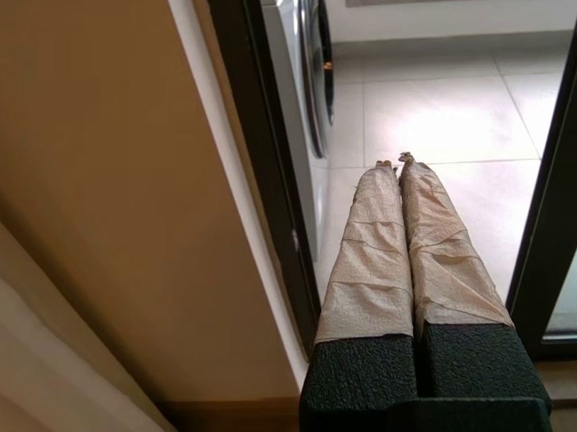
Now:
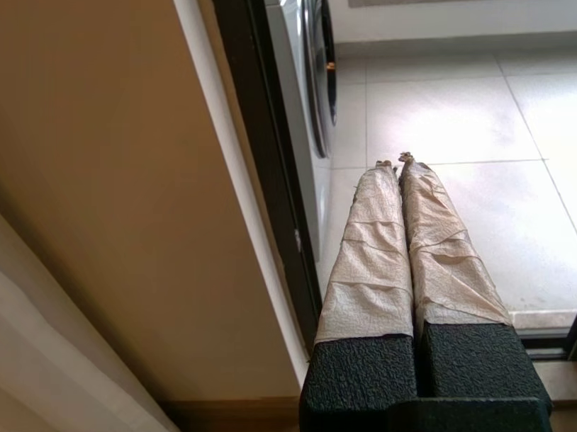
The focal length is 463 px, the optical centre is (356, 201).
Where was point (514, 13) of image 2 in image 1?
[511, 12]
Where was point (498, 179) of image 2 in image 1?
[496, 178]
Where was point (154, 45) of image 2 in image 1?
[149, 46]
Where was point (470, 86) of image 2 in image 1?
[467, 86]
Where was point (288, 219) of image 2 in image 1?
[285, 220]
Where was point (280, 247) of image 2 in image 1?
[277, 248]
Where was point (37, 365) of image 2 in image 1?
[34, 367]
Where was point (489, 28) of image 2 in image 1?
[486, 27]
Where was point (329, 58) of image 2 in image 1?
[327, 58]
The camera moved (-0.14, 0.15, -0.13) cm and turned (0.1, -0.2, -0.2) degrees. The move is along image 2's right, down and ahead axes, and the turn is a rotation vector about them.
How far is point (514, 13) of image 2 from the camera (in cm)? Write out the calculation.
Same point in image 1: (511, 12)
Lens distortion: small
With the camera's turn undone = (511, 12) rotated by (-0.1, 0.2, 0.2) degrees = (513, 13)
Shift in x = 513 - 514 = -1 px, too small to triangulate
Estimated depth ≈ 210.2 cm
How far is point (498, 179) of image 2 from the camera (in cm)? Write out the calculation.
Same point in image 1: (496, 178)
Lens distortion: small
With the camera's turn undone = (496, 178) rotated by (-0.1, 0.2, 0.2) degrees = (498, 179)
Shift in x = 498 - 498 = 0 px, too small to triangulate
Estimated depth ≈ 153.8 cm
